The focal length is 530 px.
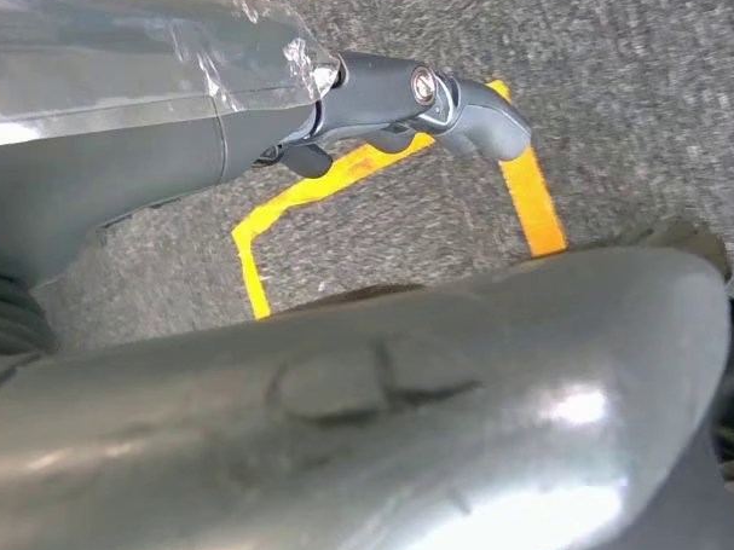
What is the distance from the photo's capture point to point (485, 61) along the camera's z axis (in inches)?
22.08

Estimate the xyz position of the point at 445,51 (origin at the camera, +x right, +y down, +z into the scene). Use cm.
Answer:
(8.9, -25.1, 58.5)

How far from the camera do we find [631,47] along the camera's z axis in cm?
47.8

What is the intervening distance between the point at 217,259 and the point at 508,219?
505mm

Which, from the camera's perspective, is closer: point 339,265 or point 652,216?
point 652,216

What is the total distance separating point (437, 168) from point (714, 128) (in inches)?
10.97

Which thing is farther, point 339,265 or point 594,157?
point 339,265

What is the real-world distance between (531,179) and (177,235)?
2.071ft

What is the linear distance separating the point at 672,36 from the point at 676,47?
10 mm

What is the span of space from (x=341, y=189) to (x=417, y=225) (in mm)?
126

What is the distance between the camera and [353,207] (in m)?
0.695

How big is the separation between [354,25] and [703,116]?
40.5 centimetres

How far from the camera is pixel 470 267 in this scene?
608 millimetres

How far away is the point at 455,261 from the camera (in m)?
0.618

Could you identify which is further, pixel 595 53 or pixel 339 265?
pixel 339 265

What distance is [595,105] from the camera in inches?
19.84

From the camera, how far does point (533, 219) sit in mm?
557

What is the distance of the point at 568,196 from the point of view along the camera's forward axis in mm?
531

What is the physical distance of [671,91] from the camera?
465 mm

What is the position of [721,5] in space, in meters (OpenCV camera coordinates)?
(0.304, -0.232, 0.435)

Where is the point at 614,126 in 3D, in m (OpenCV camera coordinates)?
(0.240, -0.144, 0.497)
